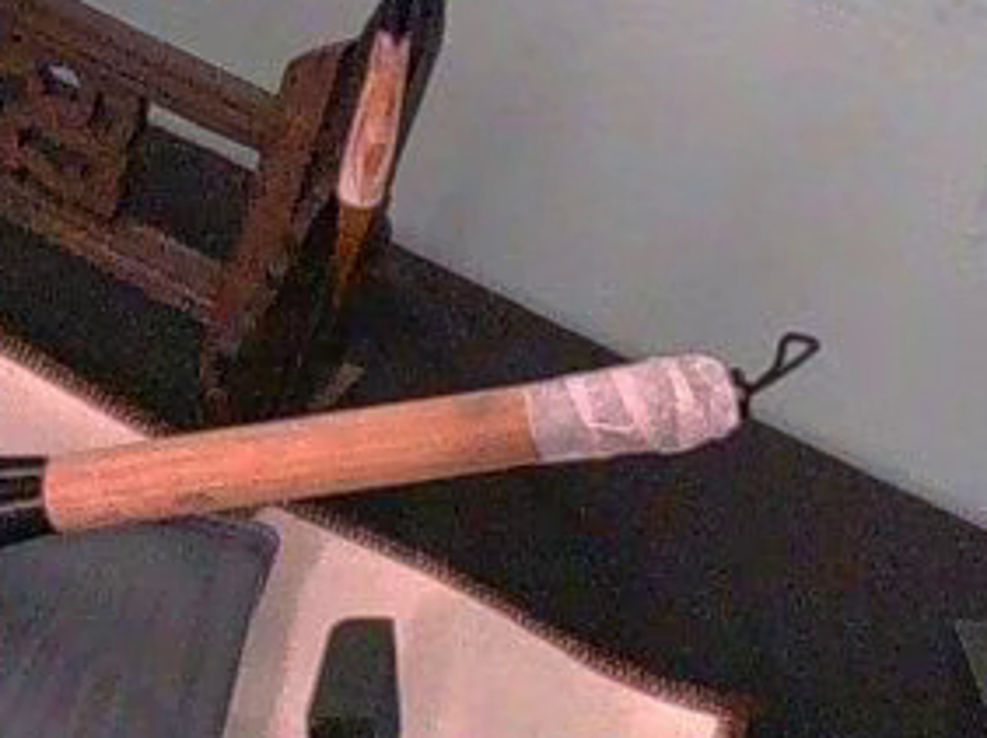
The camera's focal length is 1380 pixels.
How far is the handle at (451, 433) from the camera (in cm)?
22.7
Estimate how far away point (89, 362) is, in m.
0.370
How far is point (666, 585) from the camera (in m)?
0.379
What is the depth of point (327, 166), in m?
0.290
